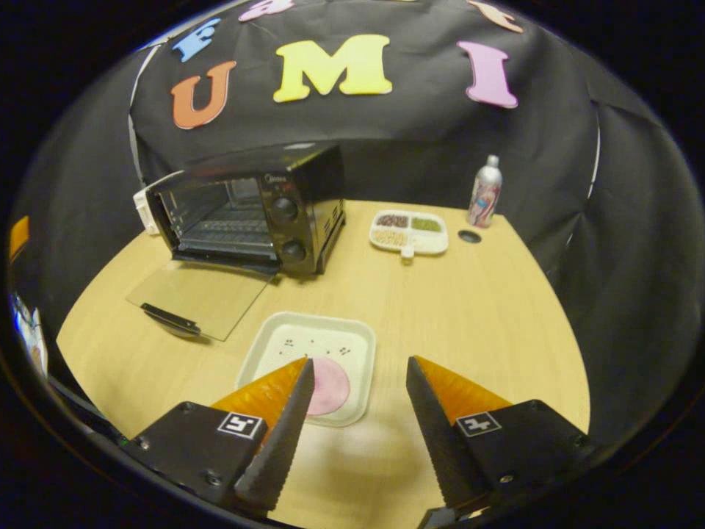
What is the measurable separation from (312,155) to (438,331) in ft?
1.08

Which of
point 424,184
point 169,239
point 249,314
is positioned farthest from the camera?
point 424,184

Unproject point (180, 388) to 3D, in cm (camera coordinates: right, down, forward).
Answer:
(-24.0, 19.1, 21.1)

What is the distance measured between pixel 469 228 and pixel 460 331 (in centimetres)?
31.8

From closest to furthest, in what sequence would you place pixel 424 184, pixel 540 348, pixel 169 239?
pixel 540 348 < pixel 169 239 < pixel 424 184

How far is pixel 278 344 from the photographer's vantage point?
276 mm

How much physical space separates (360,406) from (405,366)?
0.243 ft

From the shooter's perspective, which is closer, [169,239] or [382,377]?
[382,377]

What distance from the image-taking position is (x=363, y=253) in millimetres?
433

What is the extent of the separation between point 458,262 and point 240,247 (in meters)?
0.39

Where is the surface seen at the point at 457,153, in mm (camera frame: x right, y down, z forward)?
(285, -345, 527)

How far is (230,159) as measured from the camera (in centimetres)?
36.6

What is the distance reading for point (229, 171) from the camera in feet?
0.92

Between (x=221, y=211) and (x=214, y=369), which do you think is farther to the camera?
(x=221, y=211)

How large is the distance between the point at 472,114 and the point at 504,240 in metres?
0.39

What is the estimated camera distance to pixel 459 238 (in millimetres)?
454

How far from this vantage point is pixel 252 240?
0.44 metres

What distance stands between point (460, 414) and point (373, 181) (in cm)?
66.4

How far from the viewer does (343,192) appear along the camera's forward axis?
1.553 ft

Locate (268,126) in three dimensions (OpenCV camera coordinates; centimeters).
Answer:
(-25.2, -46.8, 55.3)

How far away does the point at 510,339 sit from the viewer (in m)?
0.25

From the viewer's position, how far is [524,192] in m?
0.53

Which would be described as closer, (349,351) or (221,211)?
(349,351)
